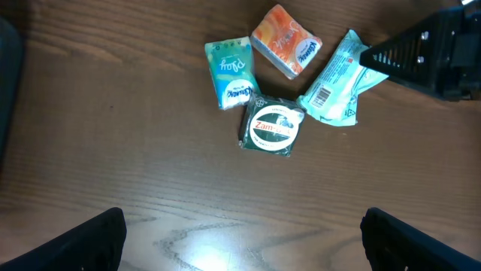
Operator: What's the left/right, up/down, in/out move that gets the jaws onto the orange pack? (Unit: mm)
Robot: right by 55 millimetres, up by 41 millimetres, forward by 232 millimetres
Operator: Estimate how much forward motion is left before the fingertips draw level with the green Zam-Buk tin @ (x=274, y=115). (Unit: mm)
Robot: 186 millimetres
Operator: By how much, and which way, is the green Zam-Buk tin off to the side of the gripper? (Unit: mm)
Robot: right by 36 millimetres
